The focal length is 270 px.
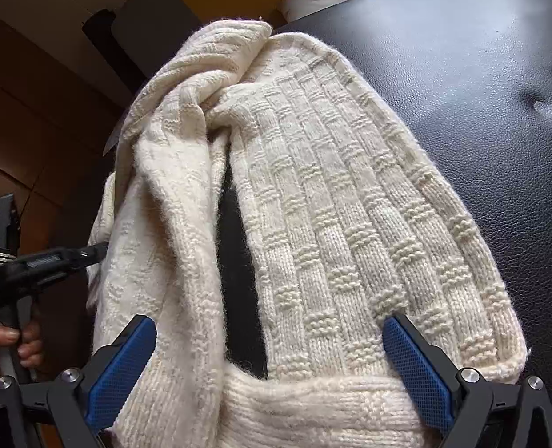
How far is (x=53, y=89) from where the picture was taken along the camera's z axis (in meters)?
1.023

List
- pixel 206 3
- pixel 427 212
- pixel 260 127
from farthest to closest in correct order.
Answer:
1. pixel 206 3
2. pixel 260 127
3. pixel 427 212

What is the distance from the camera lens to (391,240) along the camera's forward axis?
0.131 m

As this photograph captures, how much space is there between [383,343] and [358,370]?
0.017 m

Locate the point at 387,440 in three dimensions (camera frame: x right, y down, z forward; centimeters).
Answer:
(4.5, 8.4, 7.5)

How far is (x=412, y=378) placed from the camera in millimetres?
81

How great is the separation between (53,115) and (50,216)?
0.578m

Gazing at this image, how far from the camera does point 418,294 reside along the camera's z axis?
0.111 meters

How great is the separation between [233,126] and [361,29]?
0.195 meters

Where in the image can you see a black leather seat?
[526, 137]

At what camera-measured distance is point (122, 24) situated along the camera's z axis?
0.782m

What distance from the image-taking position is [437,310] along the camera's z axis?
10.3 centimetres

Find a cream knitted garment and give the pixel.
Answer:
[339, 208]

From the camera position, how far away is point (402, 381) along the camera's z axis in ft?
0.285

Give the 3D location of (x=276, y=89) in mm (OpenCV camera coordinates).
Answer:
(1, -137, 254)

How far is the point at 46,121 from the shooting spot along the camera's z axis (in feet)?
3.259

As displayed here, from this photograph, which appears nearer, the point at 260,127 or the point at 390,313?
the point at 390,313

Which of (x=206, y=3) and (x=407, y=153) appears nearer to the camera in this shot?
(x=407, y=153)

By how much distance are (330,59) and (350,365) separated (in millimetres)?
264
